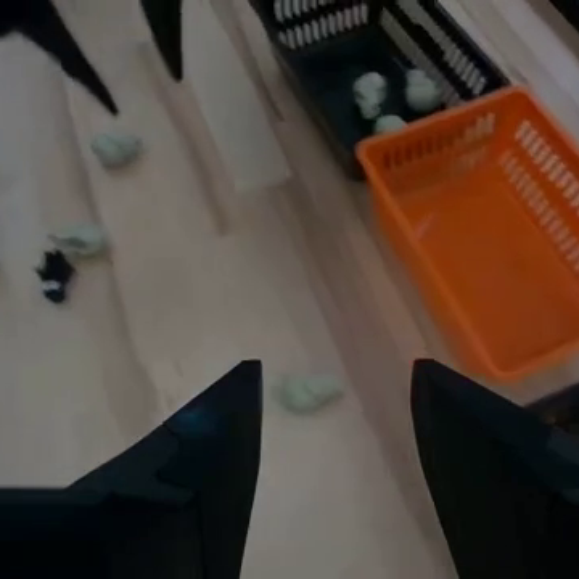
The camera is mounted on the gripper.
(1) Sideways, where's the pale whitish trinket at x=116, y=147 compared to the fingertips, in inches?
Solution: left: 5.0
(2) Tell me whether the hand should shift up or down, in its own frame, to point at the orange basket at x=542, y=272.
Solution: down
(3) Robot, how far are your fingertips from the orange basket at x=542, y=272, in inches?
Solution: 10.2
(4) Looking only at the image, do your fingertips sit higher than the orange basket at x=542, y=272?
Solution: no
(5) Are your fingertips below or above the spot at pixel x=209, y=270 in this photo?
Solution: below
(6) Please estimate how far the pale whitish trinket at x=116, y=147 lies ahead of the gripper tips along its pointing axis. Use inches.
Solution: 11.1
